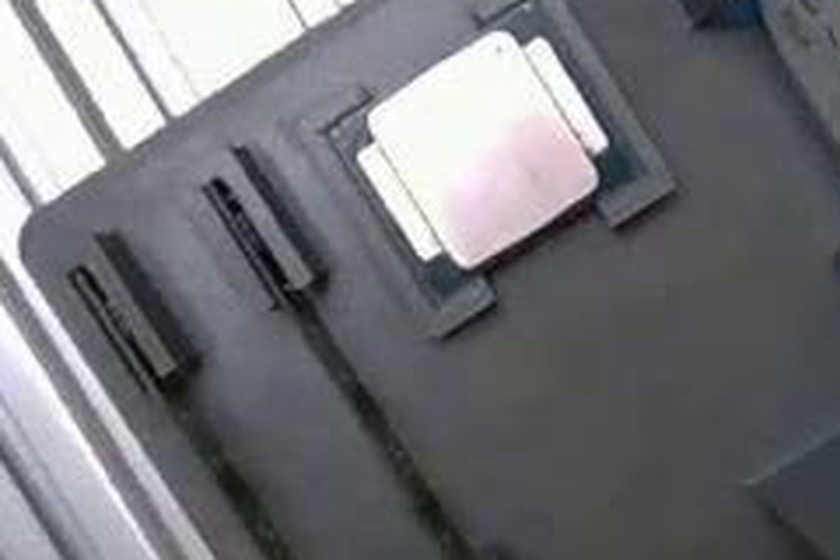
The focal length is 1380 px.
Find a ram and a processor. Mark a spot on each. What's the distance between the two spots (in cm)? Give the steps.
Ram: pixel (400, 456), depth ≈ 32.1 cm
Processor: pixel (488, 152), depth ≈ 30.2 cm
Gap in the image plane ≈ 7.0 cm
Depth gap = 32.1 − 30.2 = 1.9 cm
Straight-line distance = √(gap in the image plane² + depth gap²) = √(7.0² + 1.9²) = 7.3 cm
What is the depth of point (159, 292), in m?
0.323
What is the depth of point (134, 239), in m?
0.323
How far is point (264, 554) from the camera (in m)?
0.326
